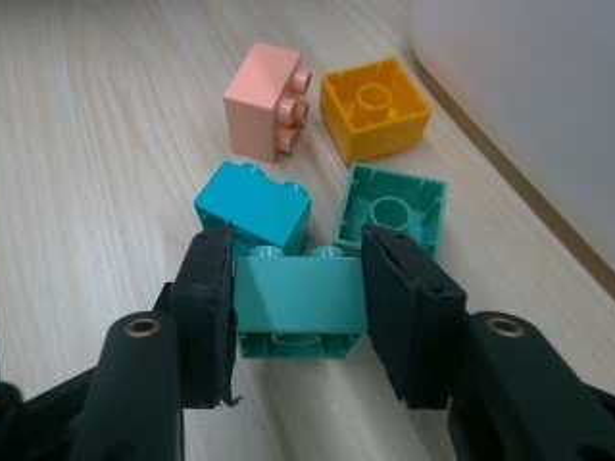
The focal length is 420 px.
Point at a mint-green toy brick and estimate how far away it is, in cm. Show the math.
Pixel: (298, 298)
Edge pixels: (300, 258), (300, 358)
Size in pixels = 358 - 258 = 100 px
Real size ~ 2.4 cm
Depth = focal length * real size / size in pixels = 420 * 2.4 / 100 = 10.1 cm
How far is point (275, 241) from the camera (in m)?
0.102
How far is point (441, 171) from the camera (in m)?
0.166
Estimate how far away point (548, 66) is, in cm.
12.5
